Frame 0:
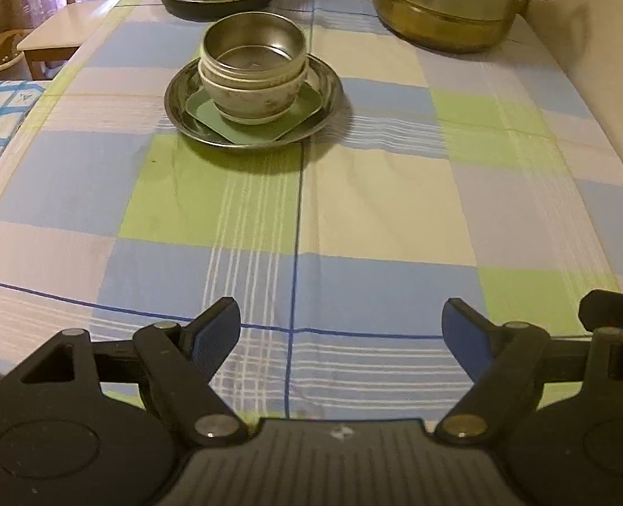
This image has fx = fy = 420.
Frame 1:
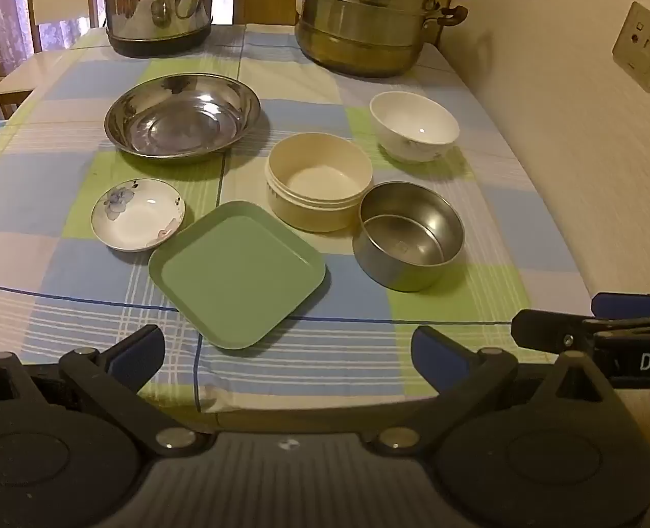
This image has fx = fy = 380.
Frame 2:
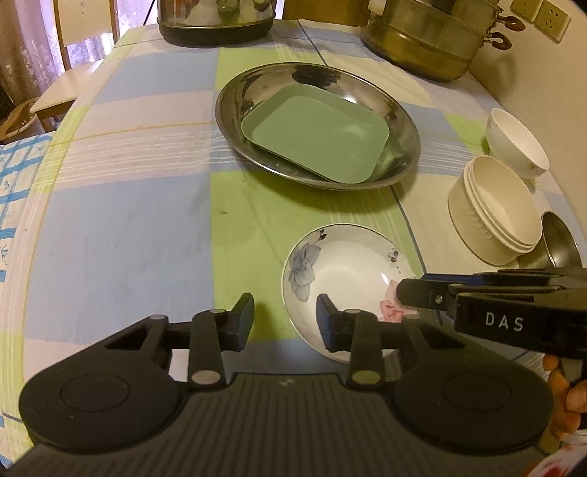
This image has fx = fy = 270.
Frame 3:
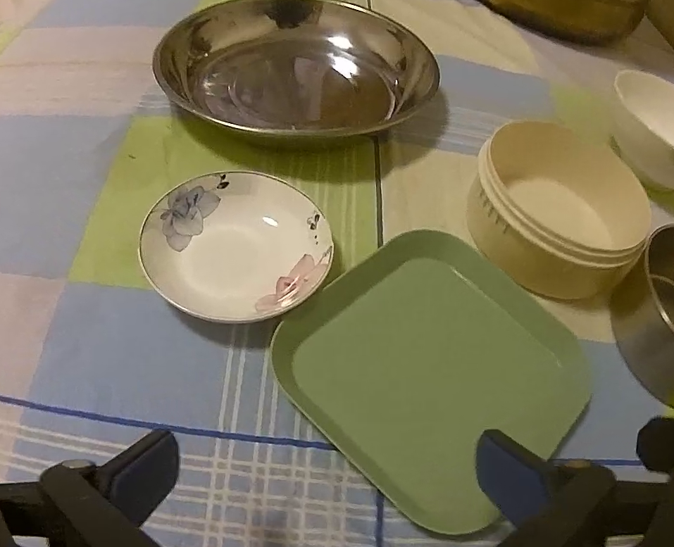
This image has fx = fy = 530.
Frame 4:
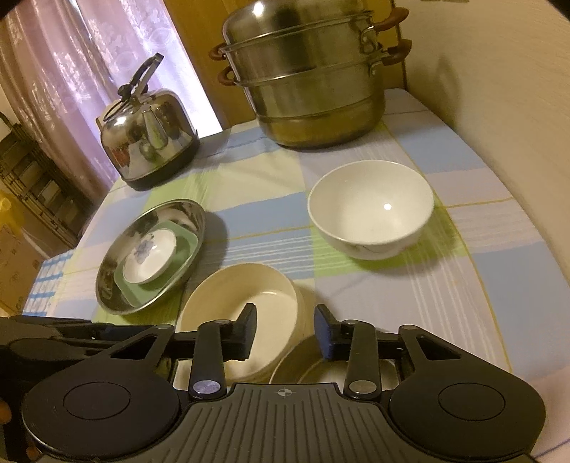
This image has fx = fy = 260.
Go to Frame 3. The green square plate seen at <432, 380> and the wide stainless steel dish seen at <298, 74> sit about 26.3 cm from each other.
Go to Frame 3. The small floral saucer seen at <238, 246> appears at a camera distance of 29.1 cm.
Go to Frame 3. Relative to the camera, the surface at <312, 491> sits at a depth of 21.7 cm.
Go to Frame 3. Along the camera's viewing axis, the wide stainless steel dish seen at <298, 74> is 39.3 cm out.
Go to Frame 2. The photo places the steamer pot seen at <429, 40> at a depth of 33.8 cm.
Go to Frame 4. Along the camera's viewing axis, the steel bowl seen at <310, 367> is 20.7 cm out.
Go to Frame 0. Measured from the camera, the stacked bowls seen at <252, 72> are 38.8 cm away.
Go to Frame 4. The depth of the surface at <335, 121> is 38.3 cm.
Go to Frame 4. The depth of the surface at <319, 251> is 29.9 cm.
